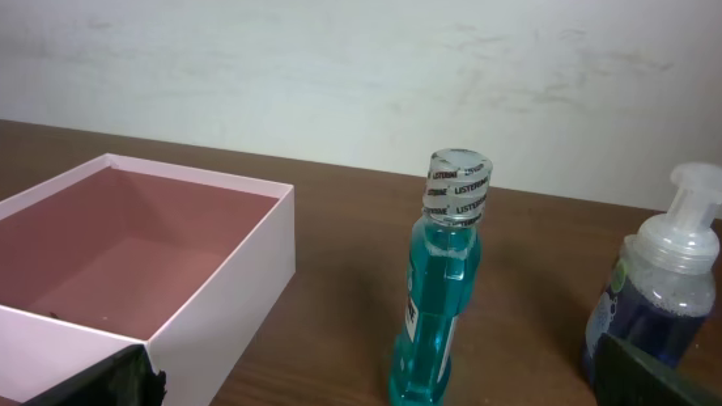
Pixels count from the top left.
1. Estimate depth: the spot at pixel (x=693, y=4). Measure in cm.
47.6 centimetres.
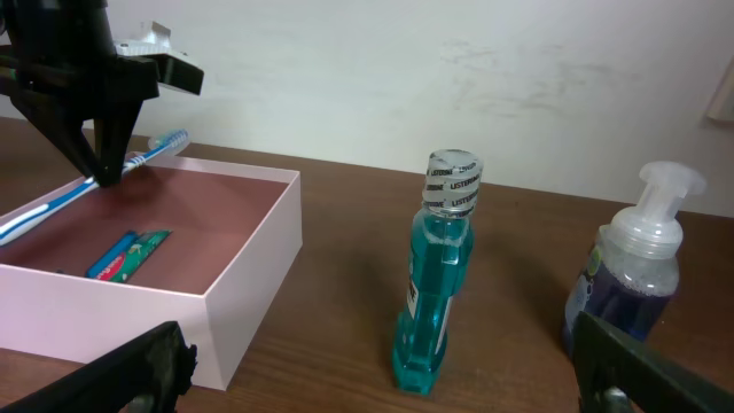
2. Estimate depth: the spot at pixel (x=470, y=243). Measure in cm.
22.3 centimetres.
